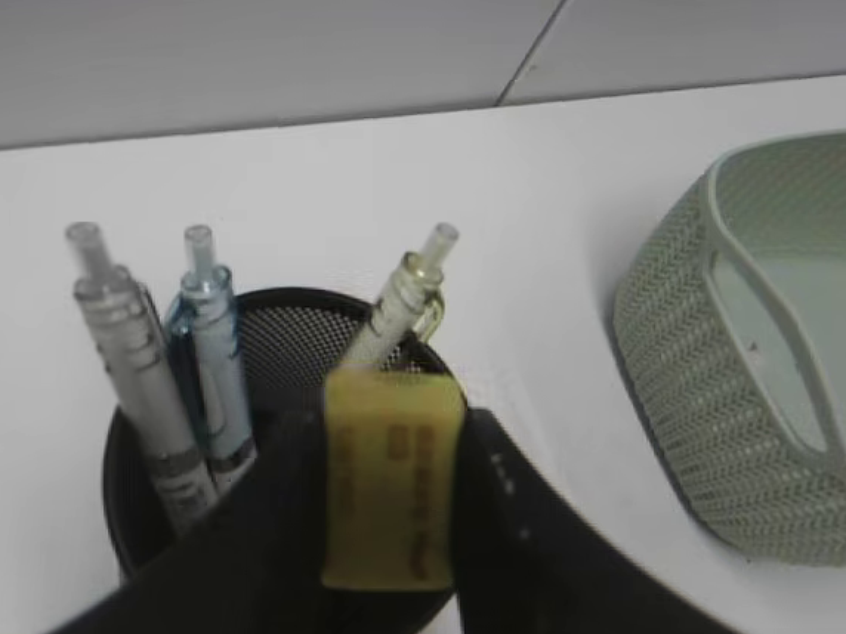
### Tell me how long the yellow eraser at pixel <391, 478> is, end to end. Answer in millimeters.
Around 34 mm, longest side.

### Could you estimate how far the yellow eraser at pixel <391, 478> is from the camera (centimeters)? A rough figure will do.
About 11 cm from the camera.

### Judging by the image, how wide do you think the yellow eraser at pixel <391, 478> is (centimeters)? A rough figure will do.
Close to 2 cm.

